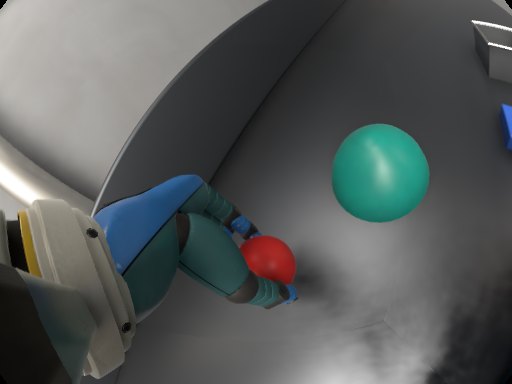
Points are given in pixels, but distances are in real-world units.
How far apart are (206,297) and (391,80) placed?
456 millimetres

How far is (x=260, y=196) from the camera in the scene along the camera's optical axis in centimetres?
28.6

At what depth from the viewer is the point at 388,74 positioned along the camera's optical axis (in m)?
0.222

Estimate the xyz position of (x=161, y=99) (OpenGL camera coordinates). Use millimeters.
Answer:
(-175, 171, -292)

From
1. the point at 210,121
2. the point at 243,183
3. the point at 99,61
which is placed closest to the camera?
the point at 243,183

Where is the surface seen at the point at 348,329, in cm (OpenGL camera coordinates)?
(8.4, -12.5, -12.6)

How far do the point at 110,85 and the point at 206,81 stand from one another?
0.654 metres

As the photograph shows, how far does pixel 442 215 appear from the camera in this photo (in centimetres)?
11.4

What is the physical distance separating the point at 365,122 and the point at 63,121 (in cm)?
105.0

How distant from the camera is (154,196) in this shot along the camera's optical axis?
0.077 m

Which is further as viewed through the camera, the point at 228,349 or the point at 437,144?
the point at 228,349

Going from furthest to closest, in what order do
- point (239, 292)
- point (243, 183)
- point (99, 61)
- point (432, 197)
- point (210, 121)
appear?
point (99, 61)
point (210, 121)
point (243, 183)
point (432, 197)
point (239, 292)

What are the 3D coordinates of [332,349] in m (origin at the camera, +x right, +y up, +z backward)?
(0.071, -0.147, -0.123)

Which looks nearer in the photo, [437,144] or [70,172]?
[437,144]

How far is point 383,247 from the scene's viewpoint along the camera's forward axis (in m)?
0.144

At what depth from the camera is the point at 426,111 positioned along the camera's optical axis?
0.518 ft

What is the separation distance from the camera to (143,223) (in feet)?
0.198

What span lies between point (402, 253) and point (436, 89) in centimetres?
23.8

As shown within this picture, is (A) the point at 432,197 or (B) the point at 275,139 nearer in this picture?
(A) the point at 432,197

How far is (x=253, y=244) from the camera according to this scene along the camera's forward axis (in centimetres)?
14.3

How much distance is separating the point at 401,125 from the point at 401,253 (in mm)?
157

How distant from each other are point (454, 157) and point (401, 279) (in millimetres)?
141

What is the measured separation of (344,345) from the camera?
0.119 m
